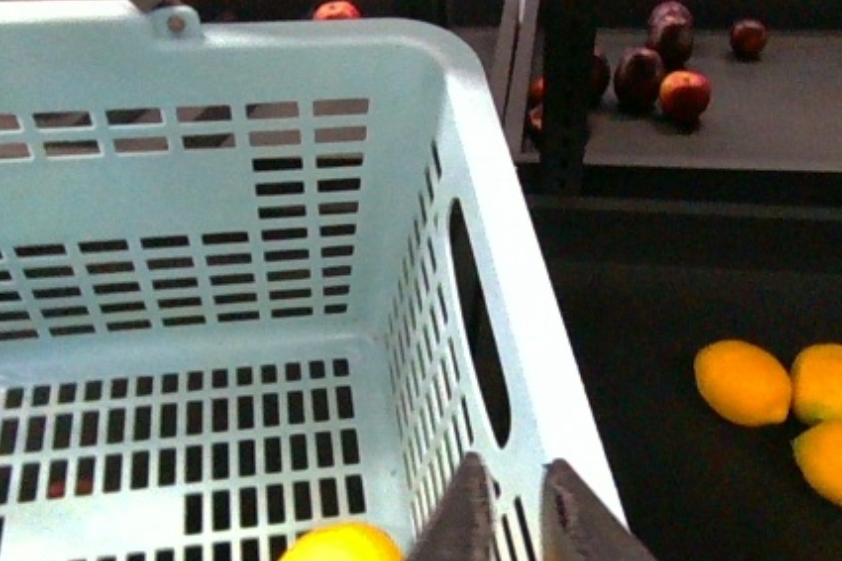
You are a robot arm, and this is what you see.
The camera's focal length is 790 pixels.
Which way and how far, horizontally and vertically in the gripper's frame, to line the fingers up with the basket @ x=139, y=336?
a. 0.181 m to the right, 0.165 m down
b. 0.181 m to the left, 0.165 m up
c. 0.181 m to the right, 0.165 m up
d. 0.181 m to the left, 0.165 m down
d

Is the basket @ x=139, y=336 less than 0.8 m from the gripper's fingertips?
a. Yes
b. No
a

